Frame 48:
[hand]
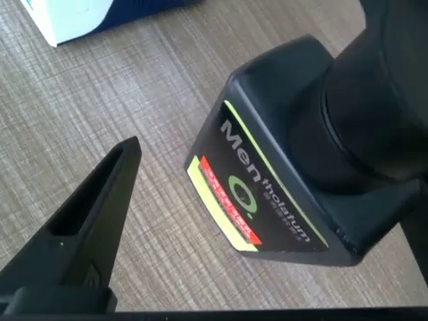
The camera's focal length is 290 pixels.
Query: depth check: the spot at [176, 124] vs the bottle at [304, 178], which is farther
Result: The spot at [176, 124]
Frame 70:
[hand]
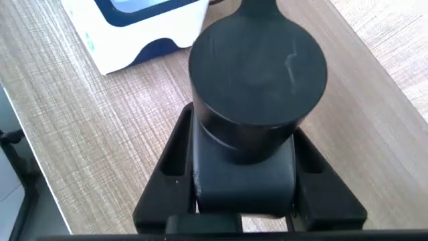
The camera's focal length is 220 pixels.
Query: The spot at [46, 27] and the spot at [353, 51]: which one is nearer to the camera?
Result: The spot at [46, 27]
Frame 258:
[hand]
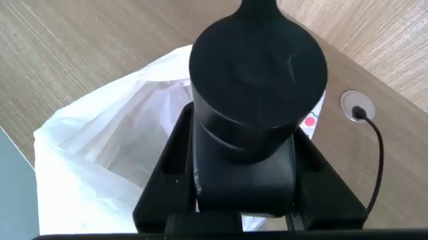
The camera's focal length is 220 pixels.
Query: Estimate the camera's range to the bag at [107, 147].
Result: 28.4 cm
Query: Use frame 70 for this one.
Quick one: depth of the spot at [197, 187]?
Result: 8.0 cm
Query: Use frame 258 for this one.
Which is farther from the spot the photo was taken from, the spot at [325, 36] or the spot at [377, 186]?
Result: The spot at [325, 36]
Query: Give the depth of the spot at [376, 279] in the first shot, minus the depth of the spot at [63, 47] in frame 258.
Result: -15.4 cm
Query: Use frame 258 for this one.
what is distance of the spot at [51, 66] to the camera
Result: 32.1 cm
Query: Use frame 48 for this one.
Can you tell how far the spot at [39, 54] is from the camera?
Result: 16.5 cm
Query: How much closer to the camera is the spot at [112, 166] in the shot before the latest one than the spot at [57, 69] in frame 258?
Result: 12.9 cm
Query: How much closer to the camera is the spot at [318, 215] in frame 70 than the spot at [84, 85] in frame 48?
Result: 9.5 cm
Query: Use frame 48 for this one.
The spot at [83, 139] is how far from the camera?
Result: 16.1 cm
